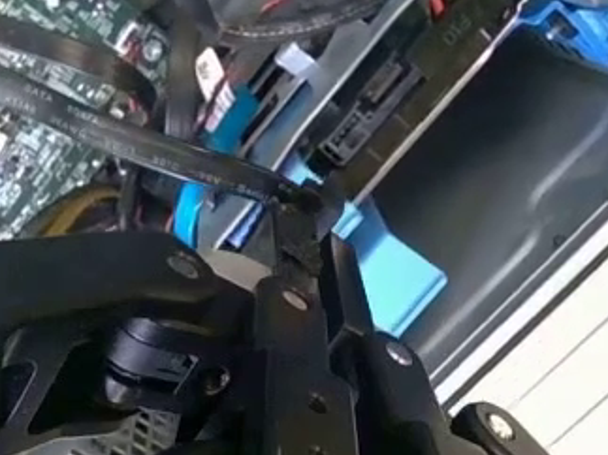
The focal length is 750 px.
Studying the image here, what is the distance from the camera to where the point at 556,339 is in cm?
39.3

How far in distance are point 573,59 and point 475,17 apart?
9.2cm

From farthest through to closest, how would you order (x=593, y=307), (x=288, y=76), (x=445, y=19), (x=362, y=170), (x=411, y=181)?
1. (x=593, y=307)
2. (x=411, y=181)
3. (x=288, y=76)
4. (x=362, y=170)
5. (x=445, y=19)

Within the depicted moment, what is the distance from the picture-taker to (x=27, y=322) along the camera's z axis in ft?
0.272

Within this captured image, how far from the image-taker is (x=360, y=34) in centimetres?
19.3

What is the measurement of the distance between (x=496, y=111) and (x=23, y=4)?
178 mm

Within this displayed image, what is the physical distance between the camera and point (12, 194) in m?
0.308

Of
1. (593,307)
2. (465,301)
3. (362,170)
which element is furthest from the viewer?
(593,307)

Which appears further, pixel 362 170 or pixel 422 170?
pixel 422 170

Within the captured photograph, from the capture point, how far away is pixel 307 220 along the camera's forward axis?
0.498ft

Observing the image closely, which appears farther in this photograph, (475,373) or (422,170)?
(422,170)

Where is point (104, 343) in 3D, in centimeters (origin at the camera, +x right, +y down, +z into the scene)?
(-2.8, 1.6, 10.1)

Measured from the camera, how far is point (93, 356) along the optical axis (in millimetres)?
102

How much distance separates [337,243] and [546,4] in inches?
3.78

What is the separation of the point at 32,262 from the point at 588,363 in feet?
1.206

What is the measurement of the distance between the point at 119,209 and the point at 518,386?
0.257 m

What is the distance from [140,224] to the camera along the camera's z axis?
242 mm

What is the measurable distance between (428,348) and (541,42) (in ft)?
0.392

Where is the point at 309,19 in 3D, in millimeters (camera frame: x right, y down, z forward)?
(1, -50, 185)

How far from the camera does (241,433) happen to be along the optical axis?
8.7cm

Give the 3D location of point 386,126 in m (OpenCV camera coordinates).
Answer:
(0.020, -0.024, 0.183)

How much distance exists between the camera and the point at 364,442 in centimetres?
10.8
